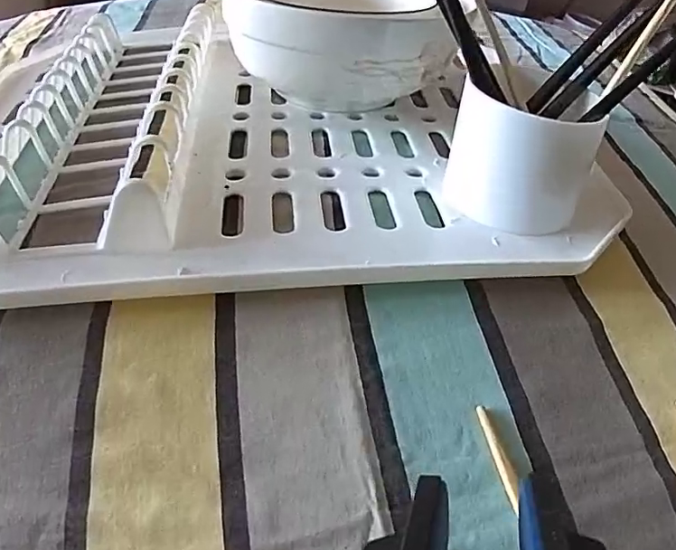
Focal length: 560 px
### How much distance separates the camera from the point at (x=287, y=200)? (in centimetres)
I'd estimate 26.2 cm.

### What distance is the point at (x=64, y=266) from the camera at? (in centimetres)
21.0 cm, roughly.

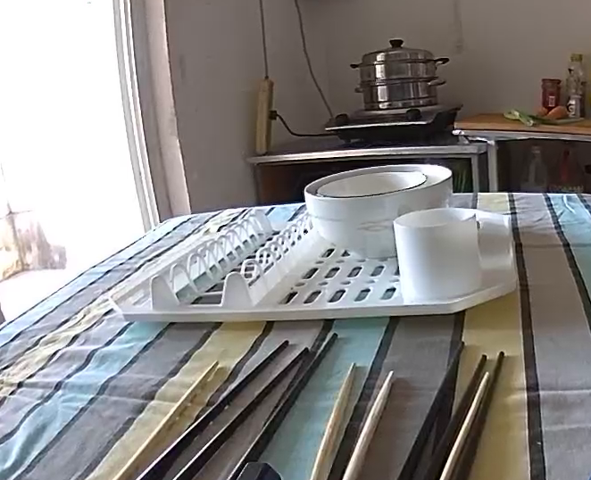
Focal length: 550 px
### How much distance separates the camera from the point at (x=388, y=301)? (in centimetres)
I'd estimate 43.8 cm.

### What distance is the point at (x=209, y=132) from the camera at? (in centimetres)
159.1 cm, roughly.

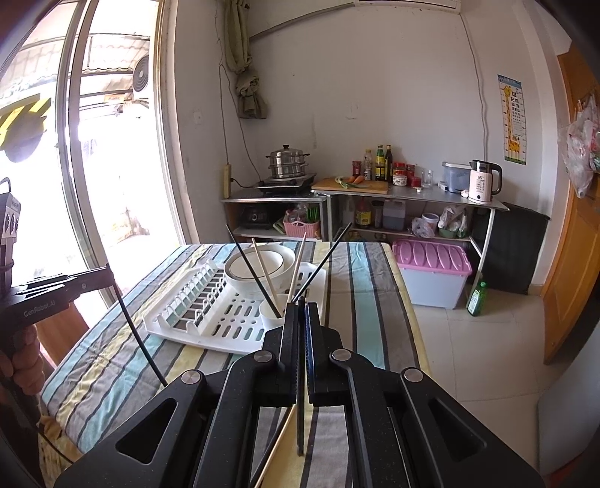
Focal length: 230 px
### How much distance separates the camera from the point at (x=473, y=326)? (in centimetres)
I'd estimate 109.7 cm.

### What distance is the point at (x=227, y=286) from the camera at? (in centimetres)
52.7 cm, roughly.

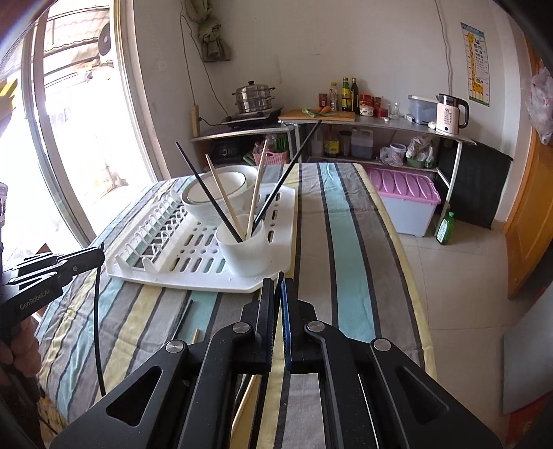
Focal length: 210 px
### How much distance separates the camera from the point at (x=139, y=266)? (in centimetres)
I'd estimate 34.3 cm.

### What distance is the point at (x=443, y=165) from the camera at? (in centimetres)
111.2 cm, roughly.

